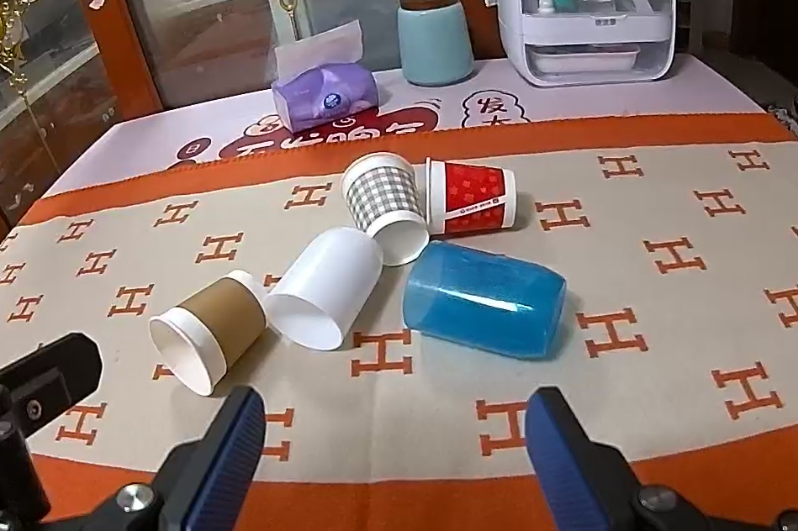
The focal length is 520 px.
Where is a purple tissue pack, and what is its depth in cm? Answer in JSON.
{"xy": [339, 90], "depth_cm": 69.1}
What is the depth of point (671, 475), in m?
0.264
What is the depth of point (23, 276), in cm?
55.0
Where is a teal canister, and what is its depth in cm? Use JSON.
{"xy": [432, 25], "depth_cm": 69.1}
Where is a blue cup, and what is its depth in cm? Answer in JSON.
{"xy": [474, 298], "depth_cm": 34.2}
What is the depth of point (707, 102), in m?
0.613
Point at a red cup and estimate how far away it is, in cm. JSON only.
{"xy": [465, 196], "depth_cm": 43.3}
